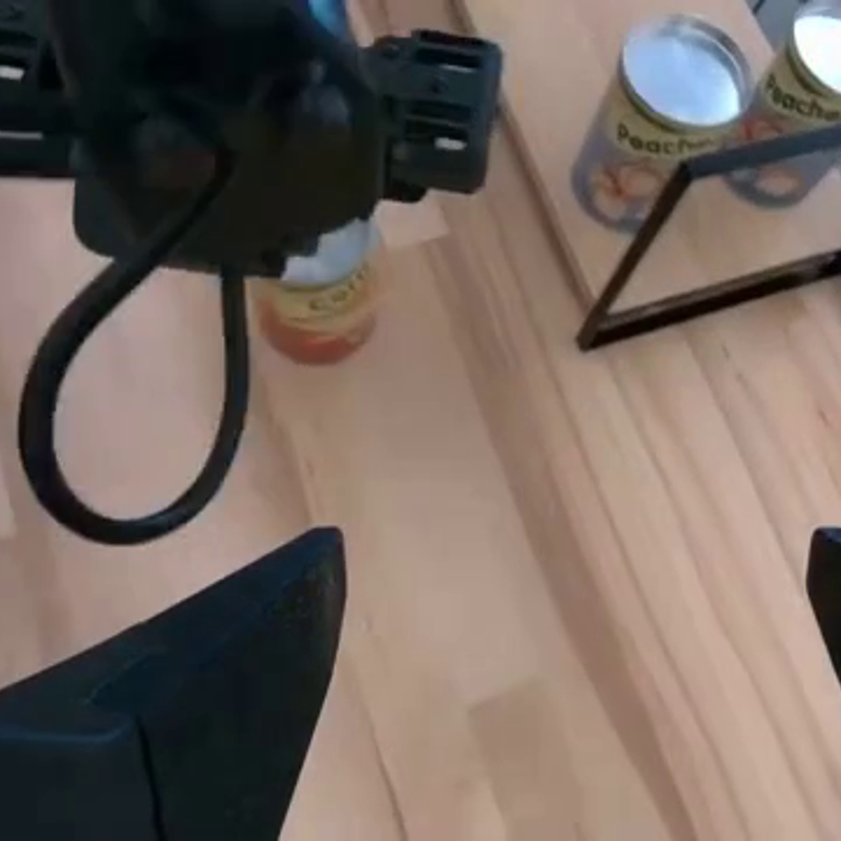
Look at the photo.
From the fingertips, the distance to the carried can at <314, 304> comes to 297 millimetres.
